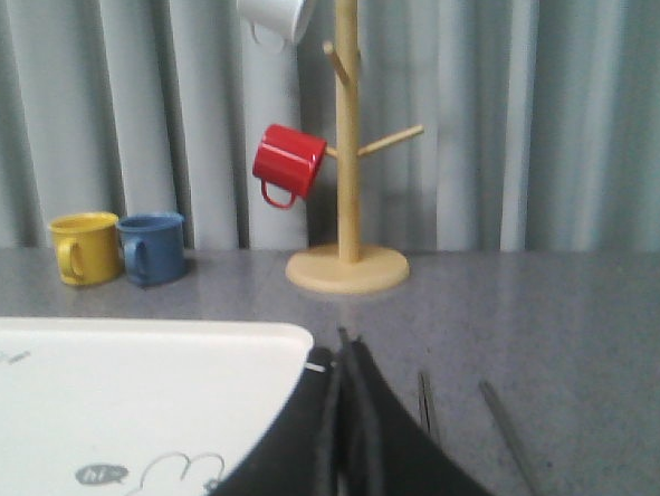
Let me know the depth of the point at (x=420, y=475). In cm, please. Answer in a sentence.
The camera is separated from the point at (x=420, y=475) by 6.9 cm.
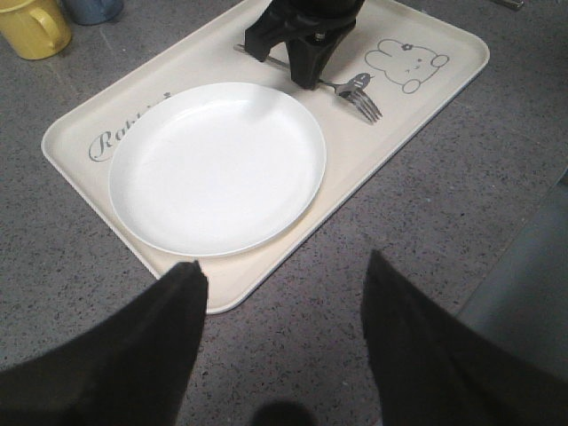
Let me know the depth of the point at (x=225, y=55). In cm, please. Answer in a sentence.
The camera is separated from the point at (x=225, y=55) by 47.5 cm.
